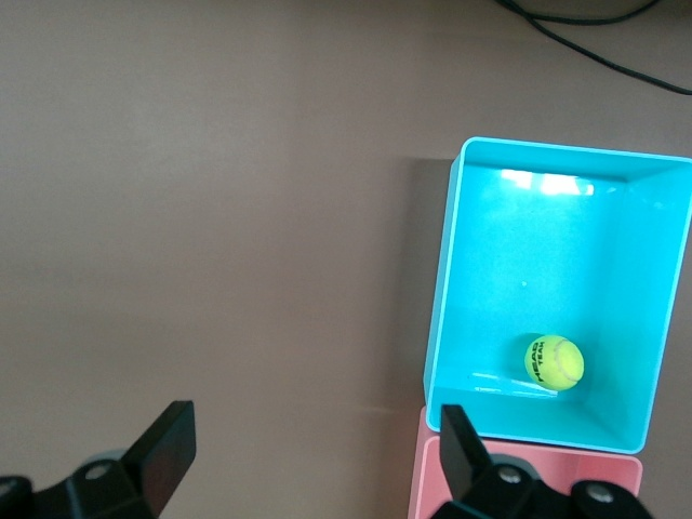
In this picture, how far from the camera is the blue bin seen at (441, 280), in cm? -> Roughly 45.3 centimetres.
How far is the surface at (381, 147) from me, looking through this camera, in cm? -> Roughly 52.8 centimetres.
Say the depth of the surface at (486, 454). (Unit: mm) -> Roughly 117 millimetres.
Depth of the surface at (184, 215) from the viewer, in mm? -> Roughly 548 millimetres.
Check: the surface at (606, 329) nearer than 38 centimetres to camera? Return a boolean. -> False
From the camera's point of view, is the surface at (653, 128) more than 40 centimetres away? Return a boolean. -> True
